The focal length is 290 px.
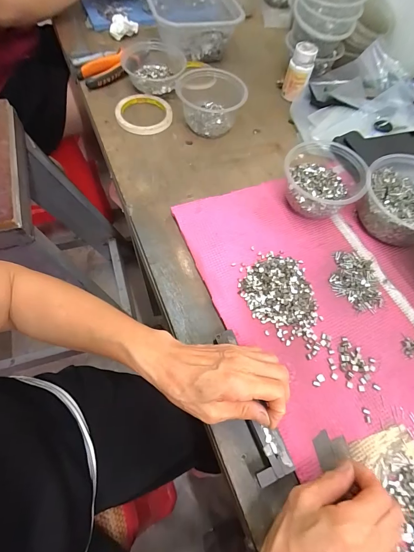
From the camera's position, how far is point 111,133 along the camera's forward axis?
1.680ft

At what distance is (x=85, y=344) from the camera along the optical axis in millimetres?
299

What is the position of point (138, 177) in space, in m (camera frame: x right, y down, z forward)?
(-0.107, -0.154, 0.464)

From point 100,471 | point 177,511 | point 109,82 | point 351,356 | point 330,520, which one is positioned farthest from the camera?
point 177,511

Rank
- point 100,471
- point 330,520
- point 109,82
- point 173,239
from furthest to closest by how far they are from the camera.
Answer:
point 109,82
point 100,471
point 173,239
point 330,520

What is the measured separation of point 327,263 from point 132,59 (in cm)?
52.1

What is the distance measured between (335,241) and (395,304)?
11.6 cm

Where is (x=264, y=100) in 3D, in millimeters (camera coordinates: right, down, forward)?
(113, -342, 580)

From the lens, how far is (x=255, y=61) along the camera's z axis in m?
0.637

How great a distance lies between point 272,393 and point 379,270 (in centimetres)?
25.7

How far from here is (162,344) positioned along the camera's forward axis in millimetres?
289

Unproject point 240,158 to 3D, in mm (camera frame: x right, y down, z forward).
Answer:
(56, -197, 499)

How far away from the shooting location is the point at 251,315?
1.187ft

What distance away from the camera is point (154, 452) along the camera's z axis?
51.8 centimetres

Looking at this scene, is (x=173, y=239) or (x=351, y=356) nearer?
(x=351, y=356)

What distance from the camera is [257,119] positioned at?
0.554 meters

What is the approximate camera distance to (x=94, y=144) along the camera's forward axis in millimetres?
1087

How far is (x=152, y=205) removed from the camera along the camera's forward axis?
0.443m

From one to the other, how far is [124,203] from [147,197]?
0.116 ft

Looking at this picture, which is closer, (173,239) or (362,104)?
(173,239)

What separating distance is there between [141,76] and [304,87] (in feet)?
1.000

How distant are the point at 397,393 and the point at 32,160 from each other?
79.3cm

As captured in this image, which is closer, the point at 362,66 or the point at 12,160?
the point at 12,160
